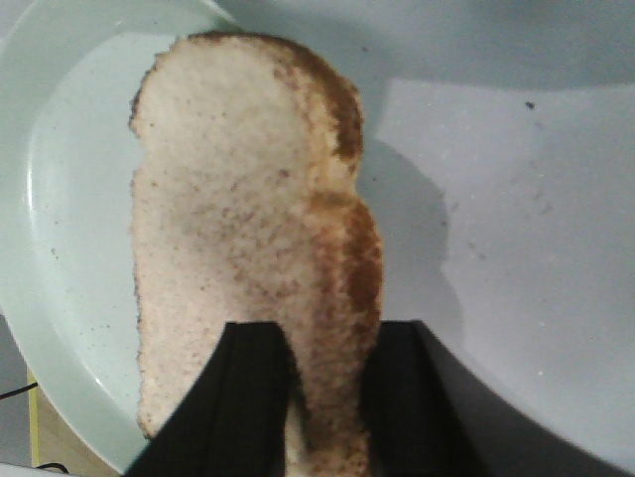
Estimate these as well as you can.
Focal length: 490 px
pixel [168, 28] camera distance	168 millimeters
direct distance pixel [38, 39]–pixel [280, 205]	131 millimeters
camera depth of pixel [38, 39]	186 millimeters
